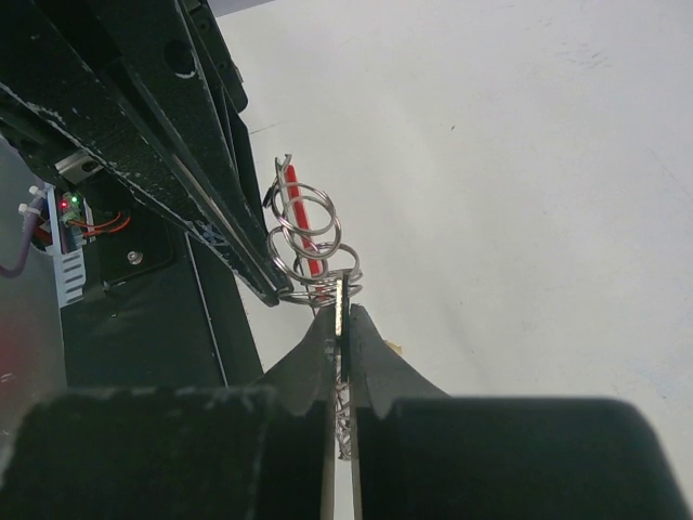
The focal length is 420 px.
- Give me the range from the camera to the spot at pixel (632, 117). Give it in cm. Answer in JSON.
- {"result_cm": 45.7}
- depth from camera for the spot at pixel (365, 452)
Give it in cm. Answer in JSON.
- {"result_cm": 4.9}
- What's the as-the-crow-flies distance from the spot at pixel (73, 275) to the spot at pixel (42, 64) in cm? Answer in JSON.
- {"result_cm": 36.8}
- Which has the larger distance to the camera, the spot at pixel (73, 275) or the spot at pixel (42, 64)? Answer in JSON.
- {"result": "spot at pixel (73, 275)"}
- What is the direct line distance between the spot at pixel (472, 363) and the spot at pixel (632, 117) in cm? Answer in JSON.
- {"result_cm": 33.4}
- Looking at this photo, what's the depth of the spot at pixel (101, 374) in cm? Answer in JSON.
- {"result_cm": 36.6}
